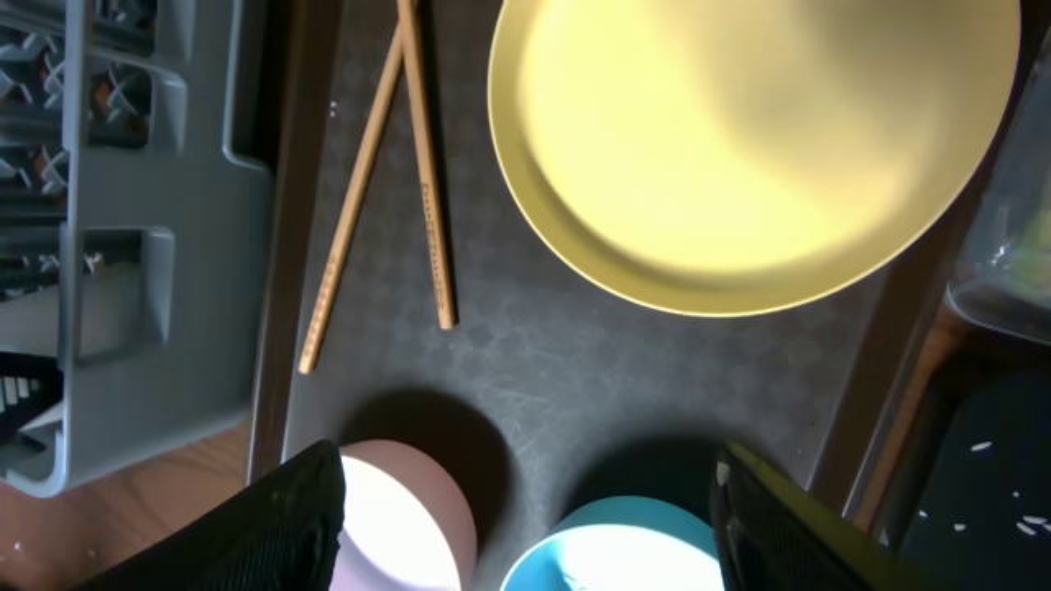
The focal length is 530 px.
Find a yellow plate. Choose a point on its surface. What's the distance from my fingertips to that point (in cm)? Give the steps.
Where the fingertips would meet: at (519, 489), depth ≈ 9.5 cm
Yellow plate: at (743, 140), depth ≈ 21.7 cm
Ahead = object depth − fingertip depth = 21.7 − 9.5 = 12.2 cm
Right of the fingertips ≈ 9.1 cm
Down from the fingertips ≈ -9.8 cm
Straight-line distance = √(ahead² + right² + down²) = √(12.2² + 9.1² + (-9.8)²) = 18.1 cm
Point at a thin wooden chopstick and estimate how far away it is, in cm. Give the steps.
Position in the image: (388, 79)
Edge pixels: (304, 373), (400, 35)
Size in the image = √((400 − 304)² + (373 − 35)²) = 351 px
True size ≈ 18.7 cm
Distance from the camera = focal length × true size ÷ size in the image = 530 × 18.7 ÷ 351 = 28.2 cm
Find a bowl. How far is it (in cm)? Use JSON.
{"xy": [636, 526], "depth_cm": 21.7}
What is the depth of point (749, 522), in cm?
8.0
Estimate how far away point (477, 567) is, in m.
0.289
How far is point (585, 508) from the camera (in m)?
0.256
